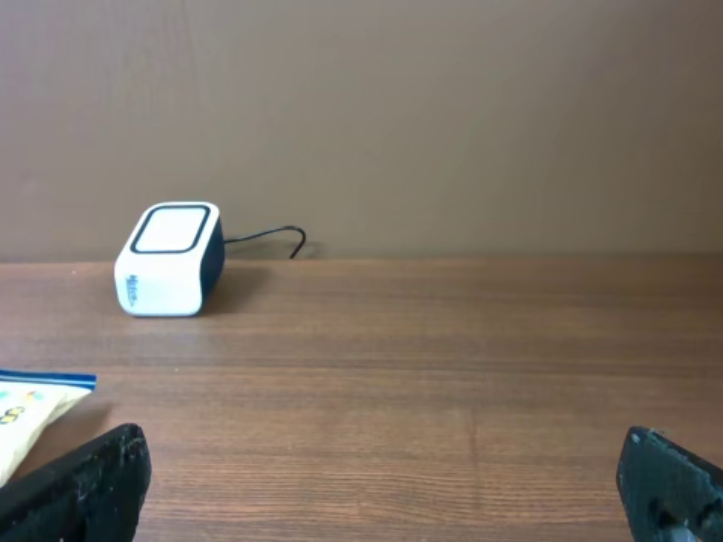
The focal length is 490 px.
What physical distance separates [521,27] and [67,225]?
610 mm

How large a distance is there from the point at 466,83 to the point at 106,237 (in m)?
0.497

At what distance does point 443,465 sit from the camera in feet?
1.047

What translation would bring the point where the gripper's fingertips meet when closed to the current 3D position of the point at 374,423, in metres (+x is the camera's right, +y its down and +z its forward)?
(0.006, 0.077, 0.263)

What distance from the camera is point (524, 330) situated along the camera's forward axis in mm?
460

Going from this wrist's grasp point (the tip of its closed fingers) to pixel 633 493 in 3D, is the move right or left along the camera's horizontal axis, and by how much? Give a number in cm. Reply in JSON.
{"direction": "right", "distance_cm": 4.6}

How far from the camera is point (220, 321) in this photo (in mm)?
504

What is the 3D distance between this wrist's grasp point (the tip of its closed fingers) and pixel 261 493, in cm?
24.6

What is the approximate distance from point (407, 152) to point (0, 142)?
0.497 m

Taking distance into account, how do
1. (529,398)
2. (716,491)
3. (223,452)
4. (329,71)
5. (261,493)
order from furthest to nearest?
(329,71) → (529,398) → (223,452) → (261,493) → (716,491)

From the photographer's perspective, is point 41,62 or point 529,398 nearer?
point 529,398

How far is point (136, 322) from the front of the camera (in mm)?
508

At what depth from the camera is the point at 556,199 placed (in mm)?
594

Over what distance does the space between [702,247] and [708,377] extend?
0.294 meters

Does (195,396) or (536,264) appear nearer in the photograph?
(195,396)

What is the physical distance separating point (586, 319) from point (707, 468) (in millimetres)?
436

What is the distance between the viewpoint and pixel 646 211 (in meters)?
0.591

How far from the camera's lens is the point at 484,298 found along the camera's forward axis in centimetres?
52.2

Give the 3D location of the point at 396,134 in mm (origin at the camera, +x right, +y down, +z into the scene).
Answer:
(43, -161, 576)

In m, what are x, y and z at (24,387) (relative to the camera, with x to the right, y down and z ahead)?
(-0.237, 0.082, 0.353)

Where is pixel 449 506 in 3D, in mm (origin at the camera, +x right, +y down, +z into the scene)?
(53, 141, 290)

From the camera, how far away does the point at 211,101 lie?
1.885 feet

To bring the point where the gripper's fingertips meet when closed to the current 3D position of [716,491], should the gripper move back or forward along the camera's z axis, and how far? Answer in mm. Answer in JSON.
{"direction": "back", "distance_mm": 29}

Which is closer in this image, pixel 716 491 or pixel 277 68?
pixel 716 491

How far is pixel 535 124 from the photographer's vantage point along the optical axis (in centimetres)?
55.8

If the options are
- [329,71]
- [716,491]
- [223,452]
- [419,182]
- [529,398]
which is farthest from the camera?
[419,182]

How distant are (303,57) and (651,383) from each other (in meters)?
0.474
